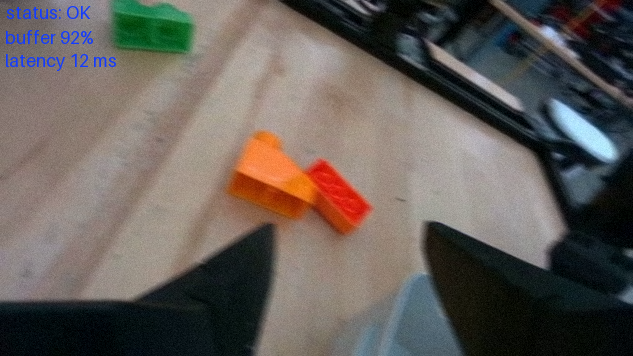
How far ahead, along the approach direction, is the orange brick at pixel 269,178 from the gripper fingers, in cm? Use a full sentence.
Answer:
Along where the gripper points, the separation between its tips and the orange brick at pixel 269,178 is 12.9 centimeters.
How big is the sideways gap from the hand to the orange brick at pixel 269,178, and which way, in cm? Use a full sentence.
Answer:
I need to move sideways to line up with the orange brick at pixel 269,178, and the move is 4.7 centimeters to the left.
